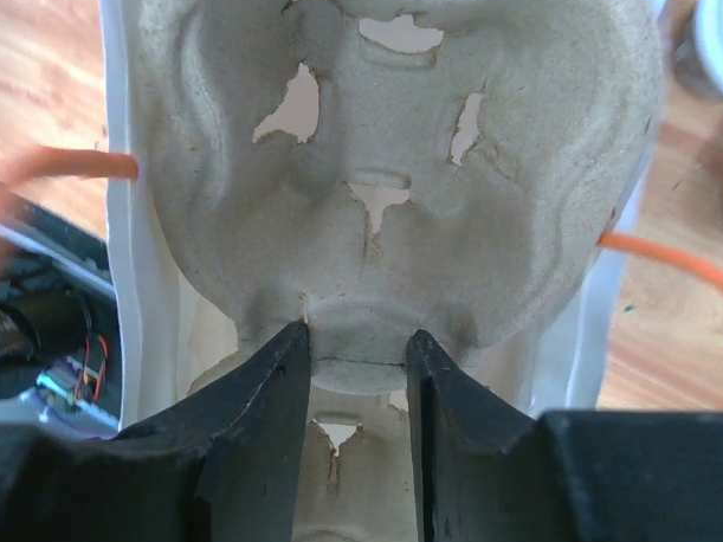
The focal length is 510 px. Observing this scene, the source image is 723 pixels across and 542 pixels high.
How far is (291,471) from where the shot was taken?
0.365 feet

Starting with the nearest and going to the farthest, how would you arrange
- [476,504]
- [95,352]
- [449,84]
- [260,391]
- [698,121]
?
[476,504] < [260,391] < [449,84] < [698,121] < [95,352]

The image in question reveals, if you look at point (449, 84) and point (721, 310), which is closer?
point (449, 84)

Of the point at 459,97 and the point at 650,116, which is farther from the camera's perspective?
the point at 459,97

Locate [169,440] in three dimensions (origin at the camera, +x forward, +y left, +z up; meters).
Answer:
(0.068, 0.025, -0.023)

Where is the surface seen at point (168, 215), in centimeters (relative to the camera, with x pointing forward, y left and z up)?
(12.1, 4.5, 1.3)

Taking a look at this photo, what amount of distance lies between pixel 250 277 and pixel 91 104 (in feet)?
1.209

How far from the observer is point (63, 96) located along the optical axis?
424mm

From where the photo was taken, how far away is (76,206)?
0.442 meters

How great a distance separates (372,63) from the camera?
0.128m

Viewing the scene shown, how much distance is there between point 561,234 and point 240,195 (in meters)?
0.077

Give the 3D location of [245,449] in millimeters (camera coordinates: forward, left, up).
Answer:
(75, 17, -26)

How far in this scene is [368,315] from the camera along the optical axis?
139mm

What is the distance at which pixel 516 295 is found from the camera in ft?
0.416

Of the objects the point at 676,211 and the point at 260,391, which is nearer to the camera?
the point at 260,391

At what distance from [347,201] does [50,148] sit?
1.299 feet

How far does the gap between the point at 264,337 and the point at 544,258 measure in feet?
0.249

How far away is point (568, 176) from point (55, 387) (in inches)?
20.45

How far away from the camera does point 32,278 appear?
0.442 m

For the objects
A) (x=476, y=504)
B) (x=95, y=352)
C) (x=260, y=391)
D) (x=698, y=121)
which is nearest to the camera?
(x=476, y=504)

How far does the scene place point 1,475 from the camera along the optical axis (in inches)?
1.30

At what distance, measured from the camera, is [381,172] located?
14.3 centimetres
